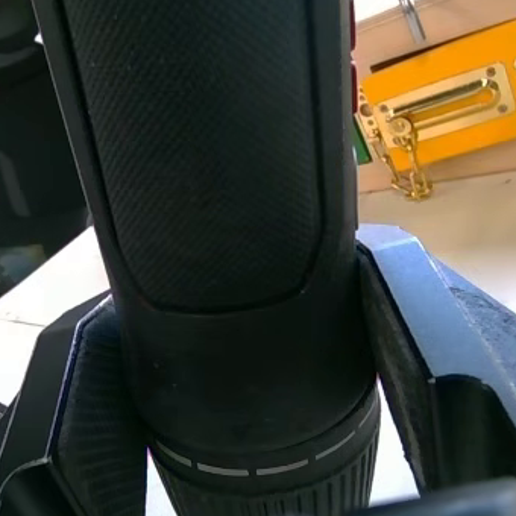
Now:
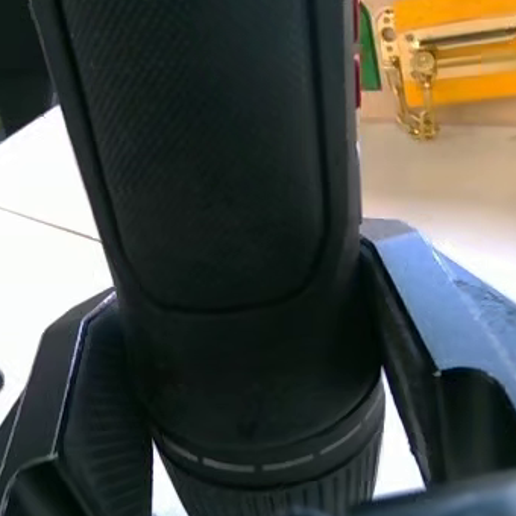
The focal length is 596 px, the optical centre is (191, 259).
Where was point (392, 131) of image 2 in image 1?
[389, 196]
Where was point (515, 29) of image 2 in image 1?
[477, 84]
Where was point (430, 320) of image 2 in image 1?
on the gripper
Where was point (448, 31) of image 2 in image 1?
[416, 96]
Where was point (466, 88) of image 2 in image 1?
[448, 145]
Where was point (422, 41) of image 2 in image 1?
[395, 109]
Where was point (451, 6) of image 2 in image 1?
[414, 74]
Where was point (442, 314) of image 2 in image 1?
on the gripper
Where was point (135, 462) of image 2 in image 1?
on the gripper
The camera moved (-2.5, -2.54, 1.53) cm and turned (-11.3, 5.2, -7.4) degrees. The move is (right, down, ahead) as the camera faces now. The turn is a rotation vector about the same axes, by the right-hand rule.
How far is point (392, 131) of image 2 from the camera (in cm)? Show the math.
Match in image 1: (389, 196)
Lens distortion: small
Without the rotation = (389, 196) rotated by (11.3, -5.2, 7.4) degrees = (351, 100)
Parallax in x = 351 − 392 = -41 px
Pixels from centre = 351 − 191 = 160 px
Depth = (focal length × move right − pixels from centre × move ahead) / parallax = (596 × (-2.5) − 160 × 1.53) / (-41) = (-1490 − 244.8) / (-41) = -1734.8 / (-41) = 42.3 cm
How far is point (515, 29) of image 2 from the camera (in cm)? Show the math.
Match in image 1: (477, 84)
Lens distortion: small
Without the rotation = (477, 84) rotated by (11.3, -5.2, 7.4) degrees = (459, -5)
Parallax in x = 459 − 515 = -56 px
Pixels from centre = 459 − 191 = 268 px
Depth = (focal length × move right − pixels from centre × move ahead) / parallax = (596 × (-2.5) − 268 × 1.53) / (-56) = (-1490 − 410.04) / (-56) = -1900.04 / (-56) = 33.9 cm
